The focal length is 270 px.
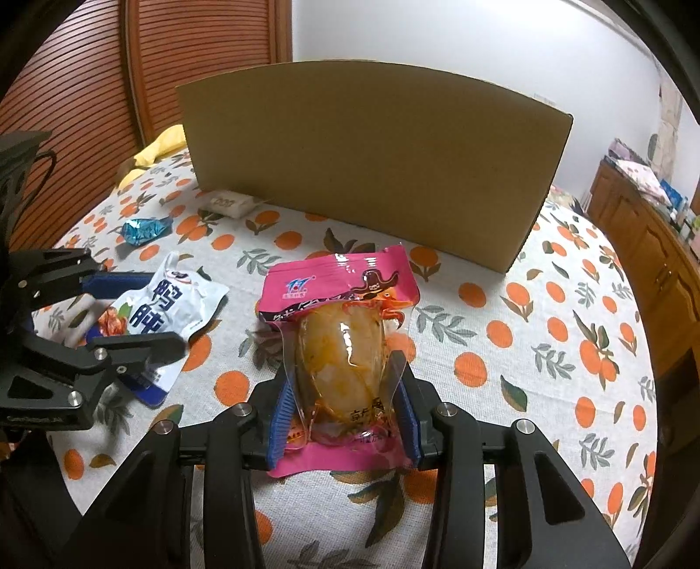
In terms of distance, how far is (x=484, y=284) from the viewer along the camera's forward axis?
164 millimetres

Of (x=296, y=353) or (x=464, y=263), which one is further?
(x=464, y=263)

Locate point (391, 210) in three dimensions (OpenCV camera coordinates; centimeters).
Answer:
(3.3, -5.5, 17.9)

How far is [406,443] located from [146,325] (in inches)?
5.52

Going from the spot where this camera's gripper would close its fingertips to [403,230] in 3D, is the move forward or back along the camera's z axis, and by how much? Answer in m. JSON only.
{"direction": "forward", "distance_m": 0.057}

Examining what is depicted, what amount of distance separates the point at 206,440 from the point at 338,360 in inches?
2.04

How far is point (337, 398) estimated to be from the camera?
0.287 ft

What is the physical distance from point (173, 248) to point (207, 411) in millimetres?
141

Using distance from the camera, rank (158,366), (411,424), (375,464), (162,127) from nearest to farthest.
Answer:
1. (411,424)
2. (375,464)
3. (158,366)
4. (162,127)

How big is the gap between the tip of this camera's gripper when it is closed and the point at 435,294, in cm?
7.1

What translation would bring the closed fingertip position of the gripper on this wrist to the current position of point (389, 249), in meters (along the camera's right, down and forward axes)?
(0.023, -0.058, 0.013)

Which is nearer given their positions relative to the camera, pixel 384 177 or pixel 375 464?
pixel 375 464

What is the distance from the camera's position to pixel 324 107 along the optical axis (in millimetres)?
138

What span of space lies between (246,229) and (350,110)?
11.9cm

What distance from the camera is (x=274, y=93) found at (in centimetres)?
14.0

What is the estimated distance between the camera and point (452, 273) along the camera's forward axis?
0.562 feet

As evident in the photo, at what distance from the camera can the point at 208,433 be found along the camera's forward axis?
2.64 inches

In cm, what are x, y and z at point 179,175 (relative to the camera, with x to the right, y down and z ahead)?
(-22.0, -15.3, 28.9)

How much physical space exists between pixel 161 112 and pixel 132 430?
3.020 ft

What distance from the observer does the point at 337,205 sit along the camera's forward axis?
195 mm

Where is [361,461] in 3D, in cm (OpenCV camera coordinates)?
(0.7, 6.9, 9.2)

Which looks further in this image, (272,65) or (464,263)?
(464,263)

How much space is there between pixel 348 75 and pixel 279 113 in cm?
5.7

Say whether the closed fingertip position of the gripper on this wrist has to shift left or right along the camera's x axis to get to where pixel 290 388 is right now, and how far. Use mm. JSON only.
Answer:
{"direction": "left", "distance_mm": 20}

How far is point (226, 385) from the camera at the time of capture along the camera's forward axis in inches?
4.62

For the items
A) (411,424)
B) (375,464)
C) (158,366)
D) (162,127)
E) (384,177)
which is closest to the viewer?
(411,424)

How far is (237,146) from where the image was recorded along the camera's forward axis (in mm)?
188
